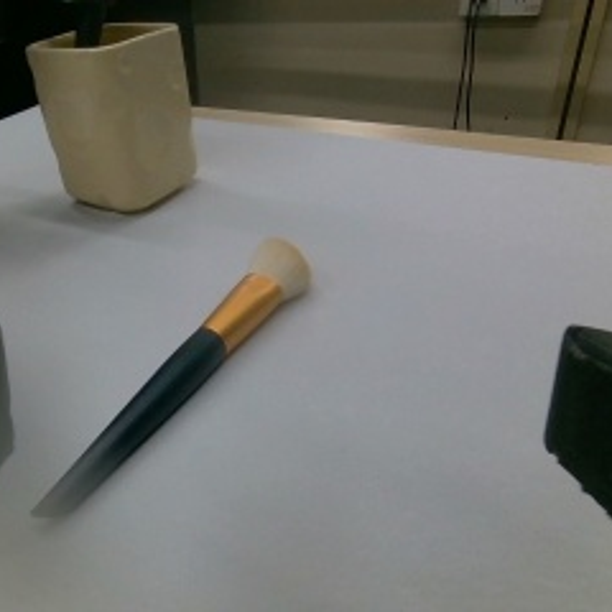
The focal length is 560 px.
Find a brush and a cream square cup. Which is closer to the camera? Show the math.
Brush: pixel (276, 279), depth ~ 26.9 cm
Cream square cup: pixel (113, 87), depth ~ 33.2 cm
Compare the depths: 26.9 < 33.2
Answer: brush
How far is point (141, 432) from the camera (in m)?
0.209
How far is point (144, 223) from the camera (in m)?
0.373
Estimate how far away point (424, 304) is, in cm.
26.4
